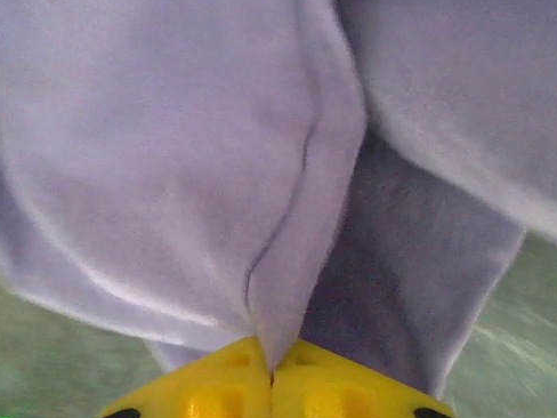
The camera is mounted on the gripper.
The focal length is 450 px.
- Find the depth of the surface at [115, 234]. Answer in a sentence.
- In this image, the depth of the surface at [115, 234] is roughly 0.16 m.
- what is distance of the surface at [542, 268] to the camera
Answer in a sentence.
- The distance from the camera to the surface at [542, 268] is 0.12 m.
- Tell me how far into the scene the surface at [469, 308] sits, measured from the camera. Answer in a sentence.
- The surface at [469, 308] lies at roughly 0.13 m from the camera.
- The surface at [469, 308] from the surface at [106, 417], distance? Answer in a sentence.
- The 3D distance between the surface at [469, 308] and the surface at [106, 417] comes to 0.10 m.
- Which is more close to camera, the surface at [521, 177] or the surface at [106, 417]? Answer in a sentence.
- Between the surface at [106, 417] and the surface at [521, 177], the nearer to the camera turns out to be the surface at [106, 417].
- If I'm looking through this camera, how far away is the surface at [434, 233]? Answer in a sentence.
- The range from the camera to the surface at [434, 233] is 0.12 m.
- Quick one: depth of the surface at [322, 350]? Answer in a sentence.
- The depth at the surface at [322, 350] is 0.08 m.
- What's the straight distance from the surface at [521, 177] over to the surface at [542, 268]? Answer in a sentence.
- The distance separating the surface at [521, 177] and the surface at [542, 268] is roughly 0.03 m.
